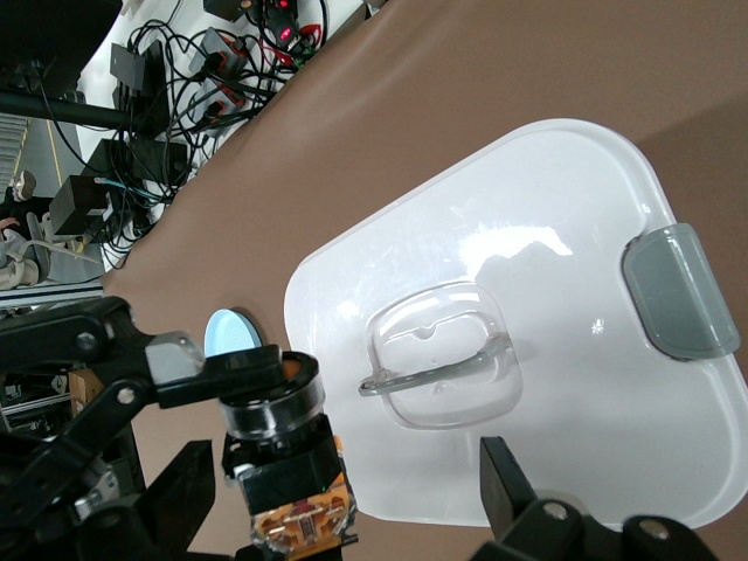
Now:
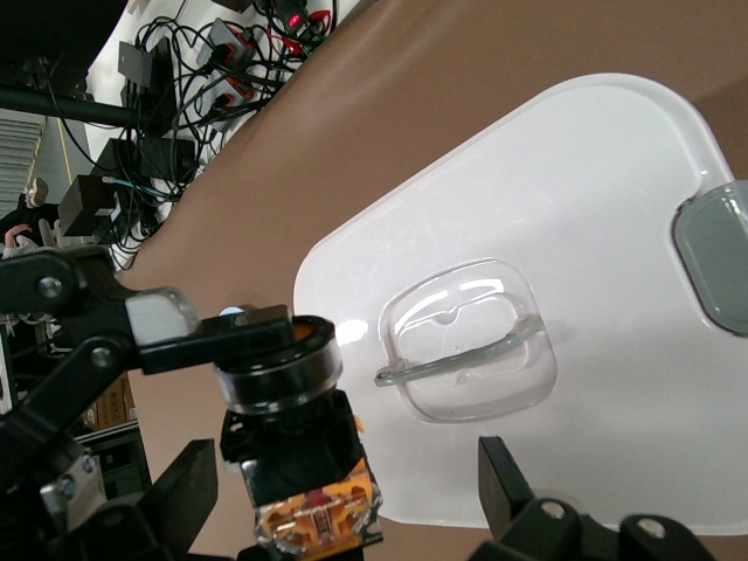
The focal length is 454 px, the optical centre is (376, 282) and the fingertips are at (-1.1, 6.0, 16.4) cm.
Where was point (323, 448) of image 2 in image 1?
[308, 465]
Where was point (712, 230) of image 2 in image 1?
[654, 267]
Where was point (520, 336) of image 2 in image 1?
[490, 353]
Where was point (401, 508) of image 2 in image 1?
[386, 507]
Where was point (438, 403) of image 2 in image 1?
[418, 411]
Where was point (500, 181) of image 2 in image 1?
[474, 211]
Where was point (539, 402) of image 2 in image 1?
[507, 412]
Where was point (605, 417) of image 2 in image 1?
[564, 427]
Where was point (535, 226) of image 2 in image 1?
[505, 253]
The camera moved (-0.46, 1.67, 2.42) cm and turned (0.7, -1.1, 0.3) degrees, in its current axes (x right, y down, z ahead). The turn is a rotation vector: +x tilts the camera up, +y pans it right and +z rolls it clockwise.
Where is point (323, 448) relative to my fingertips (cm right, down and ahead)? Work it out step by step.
Same point in image 1: (308, 465)
Lens distortion: small
With the camera's turn undone = (308, 465) rotated by (-0.7, 1.1, -0.3) degrees = (318, 471)
Shift in y = 471 - 448 = 23 px
Pixels from centre = 471 - 282 = 189 px
Depth = (focal length * move down - pixels from centre * move ahead) / shift = (454 * 1.67 - 189 * 2.42) / 23 = (758.18 - 457.38) / 23 = 300.8 / 23 = 13.1 cm
Right of the camera = (x - centre x) * depth / focal length = (323 - 376) * 13.1 / 454 = -1.5 cm
Down from the camera = (y - centre y) * depth / focal length = (448 - 282) * 13.1 / 454 = 4.8 cm
From the fingertips = (right, down, depth) - fingertips = (-1.5, 4.8, 13.1) - (-1.1, 6.0, 16.4) = (-0.4, -1.2, -3.3) cm
Would closing now pinch that exact spot? maybe
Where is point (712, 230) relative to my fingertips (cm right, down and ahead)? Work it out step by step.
Same point in image 1: (654, 267)
Lens distortion: small
With the camera's turn undone = (654, 267) rotated by (-0.7, 1.1, -0.3) degrees = (666, 271)
Shift in x = 666 - 712 = -46 px
Pixels from centre = 666 - 376 = 290 px
Depth = (focal length * move right - pixels from centre * move ahead) / shift = (454 * (-0.46) - 290 * 2.42) / (-46) = (-208.84 - 701.8) / (-46) = -910.64 / (-46) = 19.8 cm
Right of the camera = (x - centre x) * depth / focal length = (712 - 376) * 19.8 / 454 = 14.7 cm
Down from the camera = (y - centre y) * depth / focal length = (230 - 282) * 19.8 / 454 = -2.3 cm
From the fingertips = (right, down, depth) - fingertips = (14.7, -2.3, 19.8) - (-1.1, 6.0, 16.4) = (15.8, -8.3, 3.4) cm
Would closing now pinch that exact spot? no
